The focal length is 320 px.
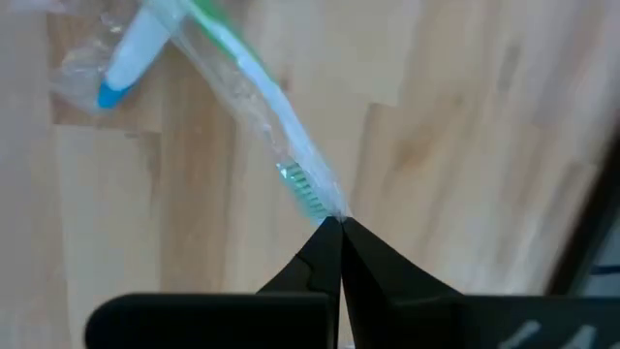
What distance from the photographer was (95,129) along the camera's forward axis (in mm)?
144

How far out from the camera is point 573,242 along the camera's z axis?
0.300m

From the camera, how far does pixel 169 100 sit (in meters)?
0.151

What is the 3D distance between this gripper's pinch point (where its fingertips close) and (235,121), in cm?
8.7

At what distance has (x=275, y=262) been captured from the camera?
20.0 centimetres

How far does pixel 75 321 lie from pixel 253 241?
0.104 metres

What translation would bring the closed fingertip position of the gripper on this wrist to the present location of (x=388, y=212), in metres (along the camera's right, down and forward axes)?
(0.044, 0.007, 0.108)

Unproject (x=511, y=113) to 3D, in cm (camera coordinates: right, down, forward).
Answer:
(14.5, -4.5, 22.5)

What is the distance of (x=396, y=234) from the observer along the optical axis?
226 mm

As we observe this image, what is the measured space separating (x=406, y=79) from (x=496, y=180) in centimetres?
11.9

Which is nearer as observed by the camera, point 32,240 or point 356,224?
point 356,224

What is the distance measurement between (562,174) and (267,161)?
0.255m

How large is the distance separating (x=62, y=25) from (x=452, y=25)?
199 millimetres

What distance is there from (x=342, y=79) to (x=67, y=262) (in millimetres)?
173

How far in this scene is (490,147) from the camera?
0.229 metres

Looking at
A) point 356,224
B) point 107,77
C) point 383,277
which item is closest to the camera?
point 383,277

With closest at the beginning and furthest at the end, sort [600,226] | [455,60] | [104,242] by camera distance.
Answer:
1. [104,242]
2. [455,60]
3. [600,226]

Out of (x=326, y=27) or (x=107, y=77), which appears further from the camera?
(x=326, y=27)

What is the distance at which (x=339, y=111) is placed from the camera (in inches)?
7.14

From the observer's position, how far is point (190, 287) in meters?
0.186

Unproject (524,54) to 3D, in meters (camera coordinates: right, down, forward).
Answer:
(0.146, -0.082, 0.212)

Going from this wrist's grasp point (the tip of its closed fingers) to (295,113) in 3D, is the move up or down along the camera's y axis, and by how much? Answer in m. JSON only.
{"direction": "up", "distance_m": 0.053}

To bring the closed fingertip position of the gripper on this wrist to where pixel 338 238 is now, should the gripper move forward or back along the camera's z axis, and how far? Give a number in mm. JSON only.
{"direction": "back", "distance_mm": 23}

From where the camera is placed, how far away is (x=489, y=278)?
0.279 meters

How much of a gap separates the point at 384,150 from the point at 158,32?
0.453 ft

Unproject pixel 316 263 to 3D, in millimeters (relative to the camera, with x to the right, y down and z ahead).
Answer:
(1, 20, 71)
